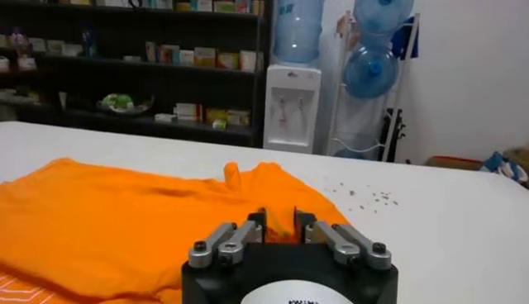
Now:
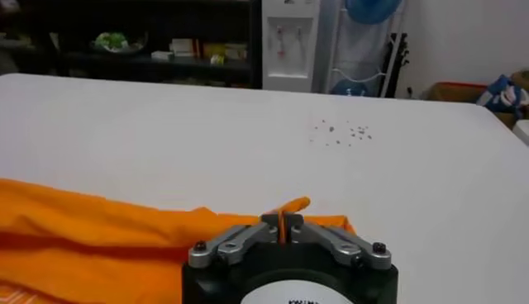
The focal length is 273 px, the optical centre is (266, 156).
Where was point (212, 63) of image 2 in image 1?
[214, 127]
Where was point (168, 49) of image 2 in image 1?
[171, 112]
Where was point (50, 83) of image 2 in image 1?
[46, 131]
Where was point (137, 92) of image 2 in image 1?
[138, 144]
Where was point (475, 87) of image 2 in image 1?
[471, 162]
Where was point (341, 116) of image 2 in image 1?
[359, 179]
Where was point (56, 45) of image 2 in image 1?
[63, 102]
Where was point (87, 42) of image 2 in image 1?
[94, 102]
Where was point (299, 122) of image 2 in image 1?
[315, 184]
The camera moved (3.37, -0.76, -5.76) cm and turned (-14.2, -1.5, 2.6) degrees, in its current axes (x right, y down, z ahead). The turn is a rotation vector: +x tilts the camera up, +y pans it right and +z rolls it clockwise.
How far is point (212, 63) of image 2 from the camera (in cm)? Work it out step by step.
Same point in image 1: (214, 127)
Lens distortion: small
Corrected for the turn = (214, 127) rotated by (14.2, 1.5, -2.6) degrees = (216, 58)
Parallax in y = 58 − 63 = -5 px, too small to triangulate
Estimated depth ≈ 173.6 cm
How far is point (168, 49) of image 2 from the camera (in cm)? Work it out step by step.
Same point in image 1: (171, 112)
Lens distortion: small
Corrected for the turn = (171, 112) rotated by (14.2, 1.5, -2.6) degrees = (169, 44)
Parallax in y = 44 − 49 = -5 px, too small to triangulate
Estimated depth ≈ 196.4 cm
